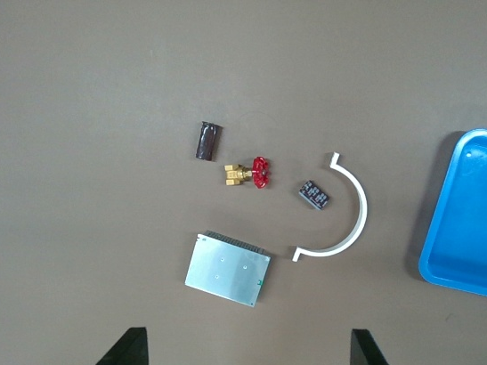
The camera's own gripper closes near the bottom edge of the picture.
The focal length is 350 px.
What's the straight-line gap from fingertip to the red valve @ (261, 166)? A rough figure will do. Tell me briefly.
Looks like 42 cm.
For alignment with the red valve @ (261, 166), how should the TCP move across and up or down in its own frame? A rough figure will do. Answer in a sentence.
The gripper should go 1 cm to the left and 11 cm up.
